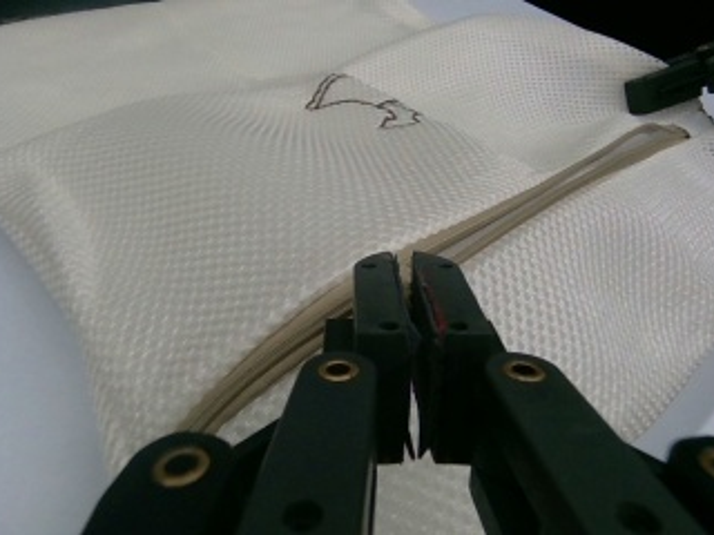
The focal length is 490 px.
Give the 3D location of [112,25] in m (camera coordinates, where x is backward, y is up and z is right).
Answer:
(-0.387, 0.195, -0.197)

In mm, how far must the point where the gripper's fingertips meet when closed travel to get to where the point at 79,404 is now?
141

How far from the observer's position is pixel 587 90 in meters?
0.32

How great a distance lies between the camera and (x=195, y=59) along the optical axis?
0.37m

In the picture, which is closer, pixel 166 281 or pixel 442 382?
pixel 442 382

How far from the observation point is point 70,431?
17.5 centimetres

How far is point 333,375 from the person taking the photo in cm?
7.3

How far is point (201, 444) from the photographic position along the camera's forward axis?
6.1 centimetres

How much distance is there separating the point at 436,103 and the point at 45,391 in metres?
0.28

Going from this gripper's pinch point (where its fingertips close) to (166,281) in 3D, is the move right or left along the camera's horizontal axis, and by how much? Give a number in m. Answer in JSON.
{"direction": "left", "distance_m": 0.076}

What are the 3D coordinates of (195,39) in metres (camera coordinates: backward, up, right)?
(-0.390, 0.185, -0.131)

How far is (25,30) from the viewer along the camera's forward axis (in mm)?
361

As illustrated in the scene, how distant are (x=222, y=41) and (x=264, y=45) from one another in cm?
3.4

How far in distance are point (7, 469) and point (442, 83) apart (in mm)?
325

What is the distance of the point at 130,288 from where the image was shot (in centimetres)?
17.0

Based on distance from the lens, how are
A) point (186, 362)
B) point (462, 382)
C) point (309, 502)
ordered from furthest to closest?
point (186, 362) > point (462, 382) > point (309, 502)

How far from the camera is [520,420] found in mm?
61

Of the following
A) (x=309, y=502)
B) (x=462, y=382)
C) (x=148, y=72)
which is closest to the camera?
(x=309, y=502)

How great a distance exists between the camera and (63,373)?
0.19 meters

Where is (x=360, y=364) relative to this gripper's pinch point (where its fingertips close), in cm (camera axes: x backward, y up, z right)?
(4.0, -0.7, -0.8)

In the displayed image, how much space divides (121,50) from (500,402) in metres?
0.40

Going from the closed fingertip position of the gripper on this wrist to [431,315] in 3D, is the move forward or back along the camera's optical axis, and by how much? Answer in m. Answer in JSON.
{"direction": "back", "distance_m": 0.027}

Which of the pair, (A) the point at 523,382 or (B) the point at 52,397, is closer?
(A) the point at 523,382

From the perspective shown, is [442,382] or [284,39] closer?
[442,382]

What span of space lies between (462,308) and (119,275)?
13.8 cm

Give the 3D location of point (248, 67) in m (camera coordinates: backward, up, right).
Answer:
(-0.372, 0.154, -0.083)

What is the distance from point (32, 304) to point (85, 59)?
0.737ft
